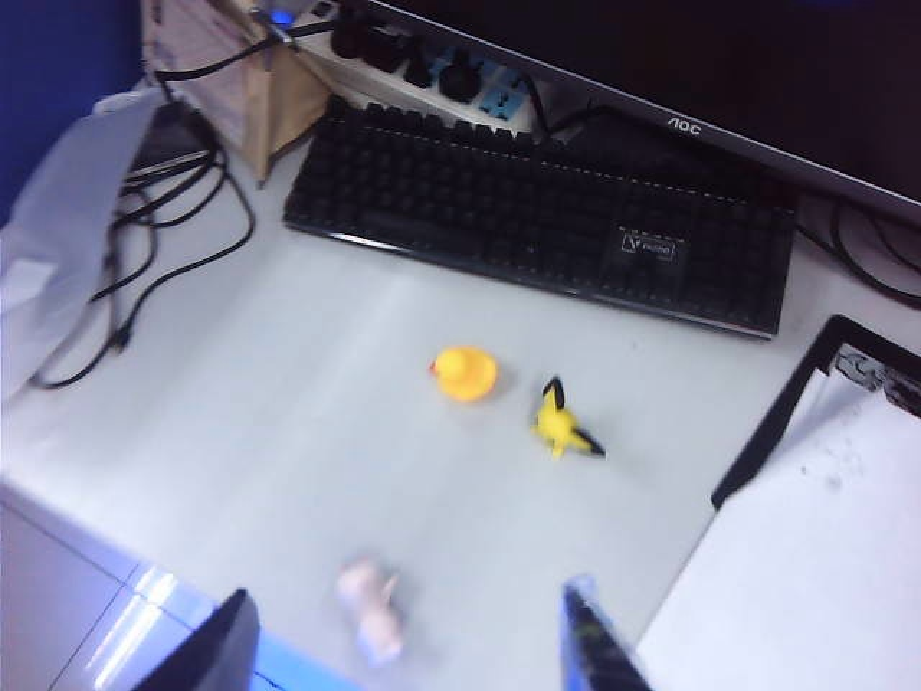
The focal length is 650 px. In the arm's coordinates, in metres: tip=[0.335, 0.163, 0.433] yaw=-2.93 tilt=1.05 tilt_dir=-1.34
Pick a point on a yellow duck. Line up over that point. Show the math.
Yellow duck: at (465, 370)
Going straight down, the gripper lands at: (476, 680)
Offset right in the picture ≈ -0.012 m
Offset up in the picture ≈ 0.212 m
Picture right, in the arm's axes = (cos(yaw), sin(yaw)) = (cos(-2.93), sin(-2.93)) = (-0.978, -0.210)
Picture up, in the arm's axes = (-sin(yaw), cos(yaw)) = (0.210, -0.978)
Move = offset right × picture right + offset up × picture up = -0.012 × (-0.978, -0.210) + 0.212 × (0.210, -0.978) = (0.056, -0.205) m
Goal = tip + move = (0.335, 0.163) + (0.056, -0.205) = (0.391, -0.042) m
Length of the move = √(0.056² + (-0.205)²) = 0.213 m
Lined up before moving (within 0.02 m)? 0.213 ≥ 0.02, so no
